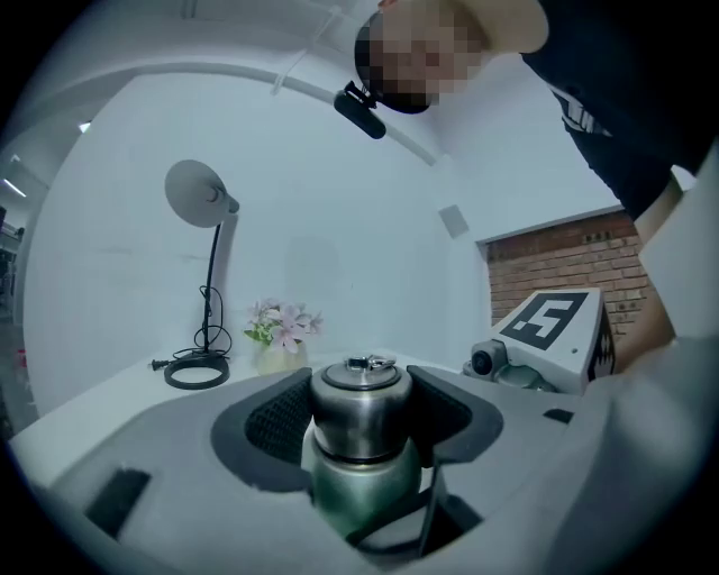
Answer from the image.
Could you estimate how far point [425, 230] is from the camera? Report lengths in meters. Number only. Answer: 1.014
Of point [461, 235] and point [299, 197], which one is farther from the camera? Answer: point [461, 235]
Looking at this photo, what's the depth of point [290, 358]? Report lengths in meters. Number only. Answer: 0.347
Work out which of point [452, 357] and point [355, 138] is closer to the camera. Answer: point [355, 138]
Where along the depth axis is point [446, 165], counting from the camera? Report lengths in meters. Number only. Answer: 1.218
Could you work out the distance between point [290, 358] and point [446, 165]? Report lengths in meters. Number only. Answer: 1.781
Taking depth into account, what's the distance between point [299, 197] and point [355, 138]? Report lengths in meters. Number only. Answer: 0.591
